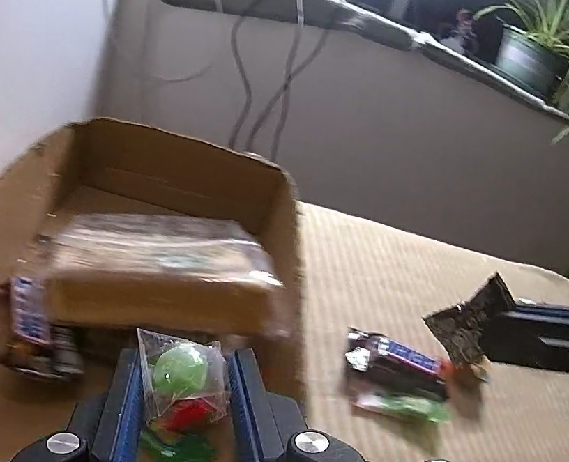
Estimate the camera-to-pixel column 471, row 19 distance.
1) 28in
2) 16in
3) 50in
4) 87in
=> 3
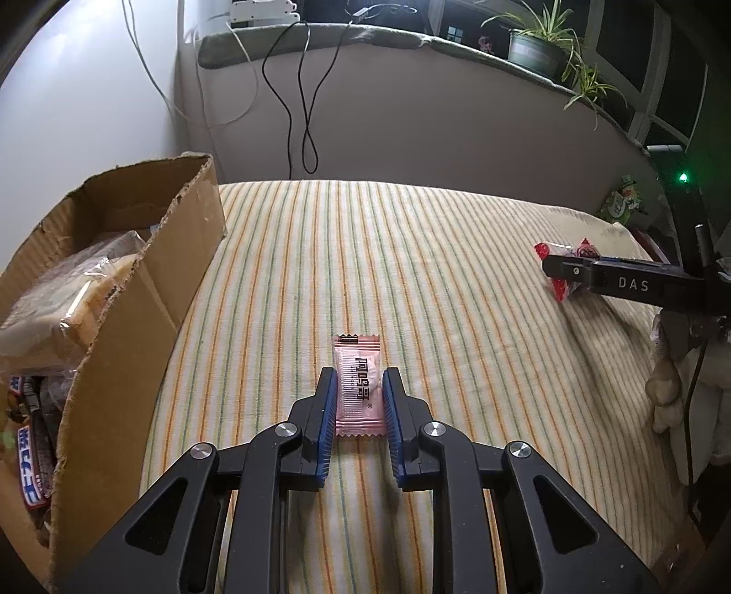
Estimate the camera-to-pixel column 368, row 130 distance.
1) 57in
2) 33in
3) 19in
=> 3
